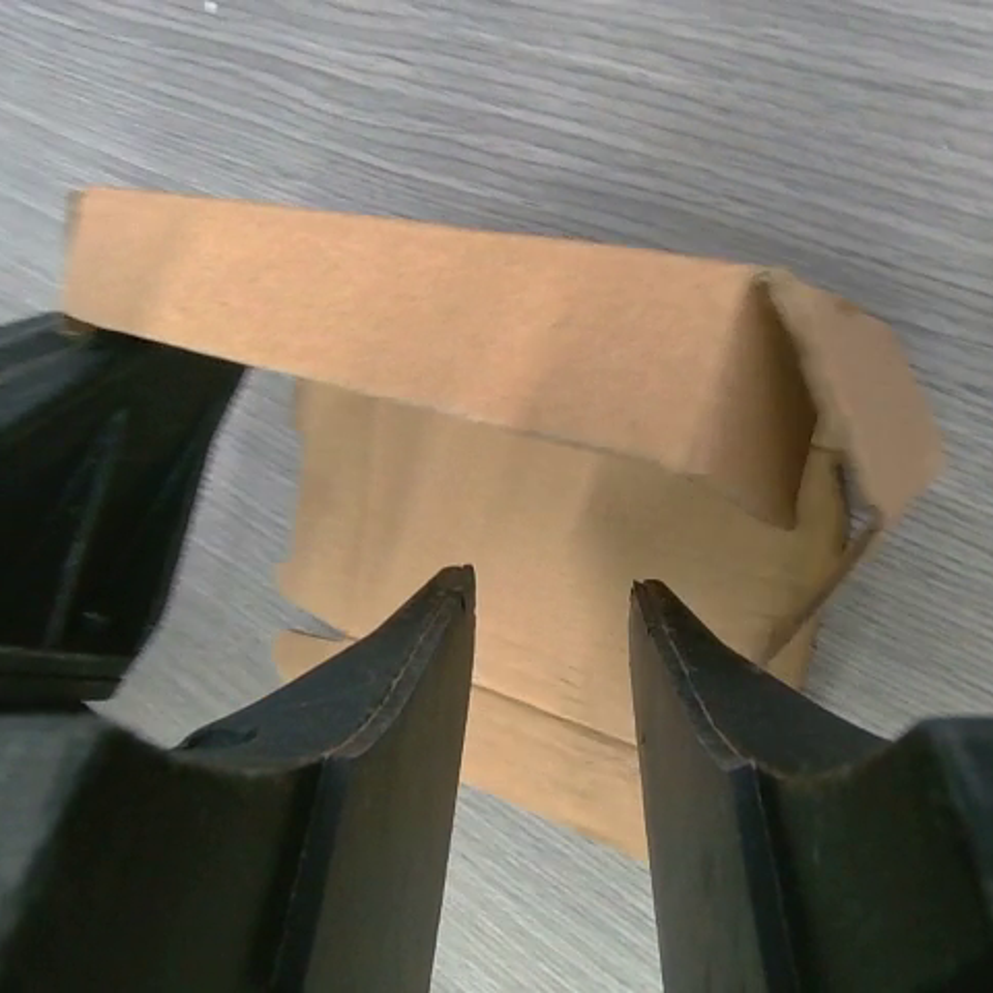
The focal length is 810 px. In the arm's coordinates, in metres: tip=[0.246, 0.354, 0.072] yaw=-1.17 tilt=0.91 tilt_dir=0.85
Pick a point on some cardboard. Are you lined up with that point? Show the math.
Cardboard: pixel (576, 418)
Where the gripper would land if it went straight down: (658, 554)
Offset right in the picture ≈ 0.028 m, ignoring height (the point only appears left of the landing spot because of the viewpoint)
Offset up in the picture ≈ 0.032 m
Picture right, in the arm's axes = (cos(yaw), sin(yaw)) = (cos(-1.17), sin(-1.17)) = (0.390, -0.921)
Picture up, in the arm's axes = (-sin(yaw), cos(yaw)) = (0.921, 0.390)
Move = offset right × picture right + offset up × picture up = 0.028 × (0.390, -0.921) + 0.032 × (0.921, 0.390) = (0.040, -0.013) m
Goal = tip + move = (0.246, 0.354) + (0.040, -0.013) = (0.286, 0.341) m
Length of the move = √(0.040² + (-0.013)²) = 0.042 m
Lined up (within 0.02 m)? 0.042 ≥ 0.02, so no
